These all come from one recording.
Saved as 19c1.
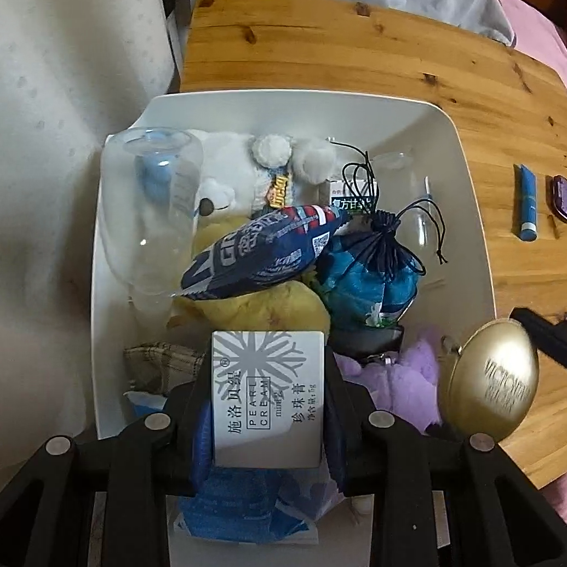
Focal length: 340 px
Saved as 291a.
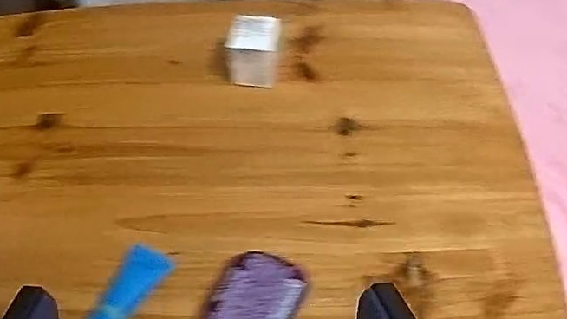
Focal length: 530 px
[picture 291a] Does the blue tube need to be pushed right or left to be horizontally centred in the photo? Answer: right
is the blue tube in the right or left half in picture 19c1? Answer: right
